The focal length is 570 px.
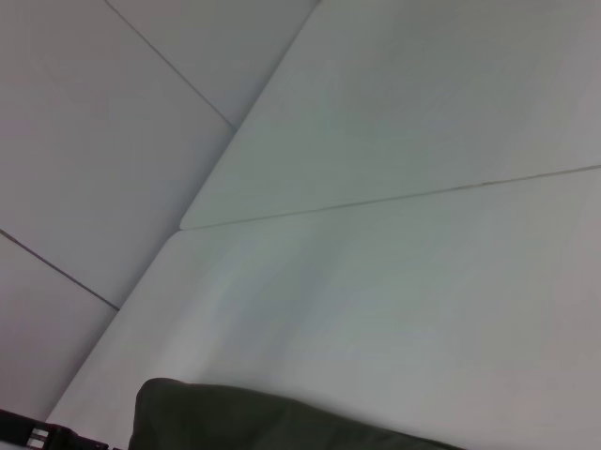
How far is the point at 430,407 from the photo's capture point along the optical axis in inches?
15.17

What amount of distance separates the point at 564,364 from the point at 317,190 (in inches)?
16.03

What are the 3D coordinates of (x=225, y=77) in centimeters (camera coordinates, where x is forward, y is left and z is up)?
(107.8, 15.2, 28.5)

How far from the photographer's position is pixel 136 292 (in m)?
0.92

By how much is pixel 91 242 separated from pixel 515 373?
0.72 m

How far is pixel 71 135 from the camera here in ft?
2.92

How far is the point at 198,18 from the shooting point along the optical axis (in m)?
1.04

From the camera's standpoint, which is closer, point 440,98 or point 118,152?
point 440,98

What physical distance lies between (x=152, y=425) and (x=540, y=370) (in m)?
0.40

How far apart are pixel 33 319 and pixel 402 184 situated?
0.59m

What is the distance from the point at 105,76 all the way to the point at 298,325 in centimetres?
59.8

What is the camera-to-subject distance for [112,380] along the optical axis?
77.0cm

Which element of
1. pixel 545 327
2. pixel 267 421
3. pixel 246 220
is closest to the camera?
pixel 545 327

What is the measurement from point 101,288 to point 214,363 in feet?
1.25

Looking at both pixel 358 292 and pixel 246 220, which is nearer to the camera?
pixel 358 292

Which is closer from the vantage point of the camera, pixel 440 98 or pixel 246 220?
pixel 440 98

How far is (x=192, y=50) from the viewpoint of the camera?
3.389 ft

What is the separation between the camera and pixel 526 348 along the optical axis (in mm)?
365

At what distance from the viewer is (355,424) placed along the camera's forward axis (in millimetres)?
420

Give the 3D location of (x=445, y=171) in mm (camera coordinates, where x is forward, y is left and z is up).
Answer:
(545, -133, 54)

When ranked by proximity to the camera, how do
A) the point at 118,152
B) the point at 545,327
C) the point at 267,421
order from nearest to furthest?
the point at 545,327
the point at 267,421
the point at 118,152

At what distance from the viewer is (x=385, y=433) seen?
0.40 meters

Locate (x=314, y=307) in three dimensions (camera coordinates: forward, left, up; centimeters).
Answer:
(54.8, -0.8, -7.8)
